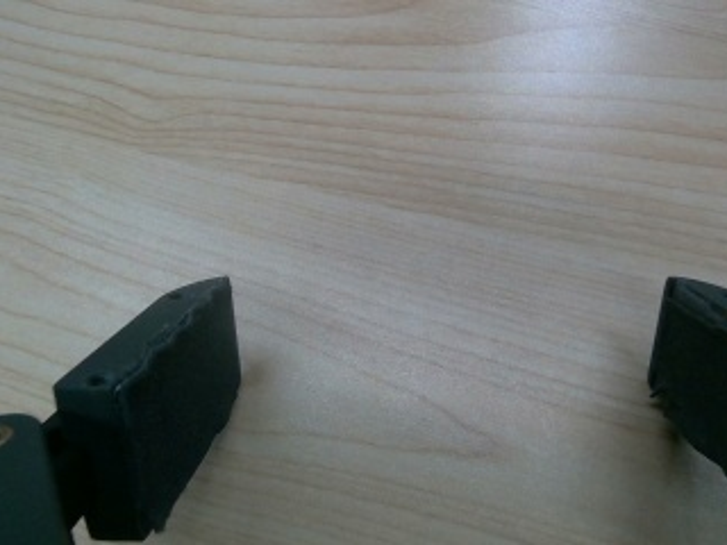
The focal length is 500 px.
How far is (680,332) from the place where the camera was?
0.245ft

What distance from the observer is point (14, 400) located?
10.4 cm

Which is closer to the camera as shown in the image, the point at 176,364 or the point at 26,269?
the point at 176,364

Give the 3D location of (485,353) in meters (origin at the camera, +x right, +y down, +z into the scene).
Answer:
(0.025, 0.017, 0.101)

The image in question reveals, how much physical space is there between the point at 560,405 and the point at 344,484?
4.4 centimetres

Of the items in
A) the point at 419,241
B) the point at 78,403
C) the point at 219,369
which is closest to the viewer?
the point at 78,403

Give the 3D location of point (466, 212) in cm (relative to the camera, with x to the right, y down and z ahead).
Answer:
(2.5, -1.5, 11.8)

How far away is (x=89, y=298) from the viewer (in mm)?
114

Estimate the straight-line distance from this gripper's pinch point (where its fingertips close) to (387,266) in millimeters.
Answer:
15

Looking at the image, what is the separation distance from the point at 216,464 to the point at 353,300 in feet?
0.137

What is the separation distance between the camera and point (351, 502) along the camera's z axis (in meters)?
0.090

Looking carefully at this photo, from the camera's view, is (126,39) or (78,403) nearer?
(78,403)

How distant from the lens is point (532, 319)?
0.341ft

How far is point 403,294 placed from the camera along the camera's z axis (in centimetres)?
10.9

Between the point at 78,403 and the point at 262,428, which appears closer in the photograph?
the point at 78,403

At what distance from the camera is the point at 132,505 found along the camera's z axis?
62mm

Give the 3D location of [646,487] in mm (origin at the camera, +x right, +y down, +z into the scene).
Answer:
(52, 40, 87)

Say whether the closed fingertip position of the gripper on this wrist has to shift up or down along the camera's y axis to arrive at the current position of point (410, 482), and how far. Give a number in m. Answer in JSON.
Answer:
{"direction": "down", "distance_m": 0.032}

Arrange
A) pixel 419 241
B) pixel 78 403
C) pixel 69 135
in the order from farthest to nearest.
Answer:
pixel 69 135 → pixel 419 241 → pixel 78 403

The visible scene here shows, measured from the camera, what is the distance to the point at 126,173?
13.1 cm

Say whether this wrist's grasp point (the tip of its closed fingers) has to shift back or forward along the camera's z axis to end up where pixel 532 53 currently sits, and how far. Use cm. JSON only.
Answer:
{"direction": "forward", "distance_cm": 3.2}

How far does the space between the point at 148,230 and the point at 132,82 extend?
0.054m

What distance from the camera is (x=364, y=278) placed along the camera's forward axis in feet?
0.366

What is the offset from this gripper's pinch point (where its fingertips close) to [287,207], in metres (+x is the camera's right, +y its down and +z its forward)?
(-0.036, -0.022, 0.011)

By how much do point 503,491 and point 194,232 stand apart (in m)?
0.088

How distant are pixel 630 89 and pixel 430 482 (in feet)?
0.391

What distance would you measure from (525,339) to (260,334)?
5.6 centimetres
